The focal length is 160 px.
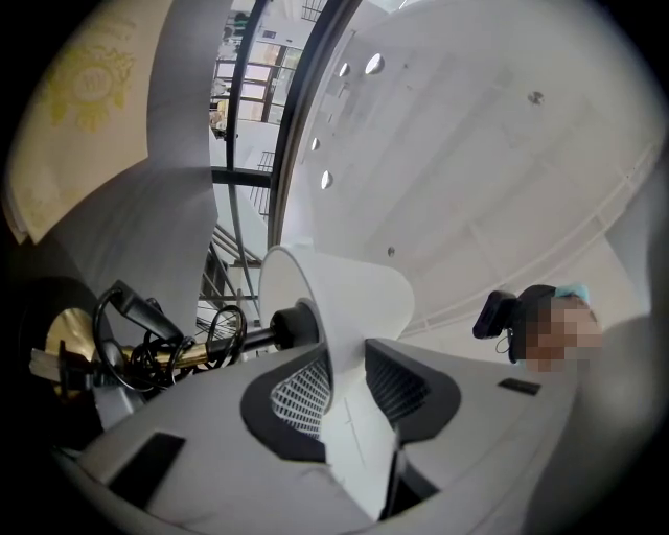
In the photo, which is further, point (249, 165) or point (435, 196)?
point (249, 165)

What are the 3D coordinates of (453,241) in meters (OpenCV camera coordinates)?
(1.824, -0.362, 2.310)

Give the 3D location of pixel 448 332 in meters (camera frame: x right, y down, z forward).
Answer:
(1.691, 1.117, 2.139)

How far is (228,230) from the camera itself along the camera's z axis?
94.26 inches

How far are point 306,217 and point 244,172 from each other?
14.293 ft

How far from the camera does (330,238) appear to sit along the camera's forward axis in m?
4.57

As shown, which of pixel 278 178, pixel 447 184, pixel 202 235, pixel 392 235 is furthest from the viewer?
pixel 392 235

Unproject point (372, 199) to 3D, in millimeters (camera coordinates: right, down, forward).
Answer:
(807, -1800, 4165)

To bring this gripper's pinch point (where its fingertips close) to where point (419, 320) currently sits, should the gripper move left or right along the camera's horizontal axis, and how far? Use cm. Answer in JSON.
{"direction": "right", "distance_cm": 139.1}

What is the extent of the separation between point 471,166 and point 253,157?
719.3 cm

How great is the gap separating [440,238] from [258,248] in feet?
11.31

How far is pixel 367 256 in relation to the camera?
176.83 inches

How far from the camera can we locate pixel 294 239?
4.14 metres

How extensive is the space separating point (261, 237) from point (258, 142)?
5650mm

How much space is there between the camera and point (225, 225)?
2.30 metres

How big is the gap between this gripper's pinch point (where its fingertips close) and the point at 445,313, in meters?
2.79

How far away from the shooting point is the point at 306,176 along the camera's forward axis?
18.722ft

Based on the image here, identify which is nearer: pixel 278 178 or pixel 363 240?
pixel 278 178

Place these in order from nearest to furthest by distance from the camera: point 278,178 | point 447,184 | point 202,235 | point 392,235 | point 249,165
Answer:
point 202,235
point 278,178
point 447,184
point 392,235
point 249,165

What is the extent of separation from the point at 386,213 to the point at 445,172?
1.67m

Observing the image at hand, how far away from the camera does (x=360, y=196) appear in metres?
4.68

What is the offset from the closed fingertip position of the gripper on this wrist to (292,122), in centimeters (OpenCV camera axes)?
(-17.9, -52.3, 29.6)

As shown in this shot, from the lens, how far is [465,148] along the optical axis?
190.9 centimetres

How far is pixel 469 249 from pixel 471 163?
4.699 ft

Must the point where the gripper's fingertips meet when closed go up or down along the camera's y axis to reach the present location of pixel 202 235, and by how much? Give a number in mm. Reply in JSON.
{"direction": "up", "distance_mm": 139}

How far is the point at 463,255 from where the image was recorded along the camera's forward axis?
2149 millimetres
